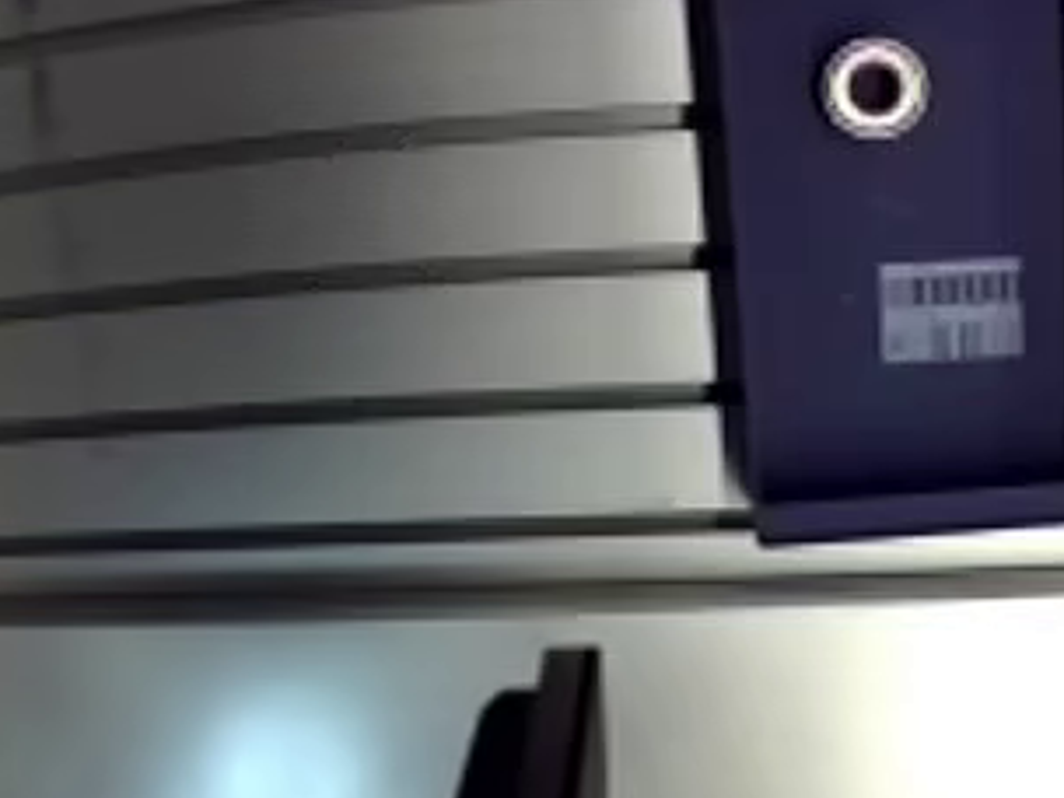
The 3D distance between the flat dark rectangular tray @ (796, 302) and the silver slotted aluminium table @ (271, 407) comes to 20.0 centimeters.
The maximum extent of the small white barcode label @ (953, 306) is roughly 5.2 centimeters.
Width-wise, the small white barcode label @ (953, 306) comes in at 3.6 centimeters.
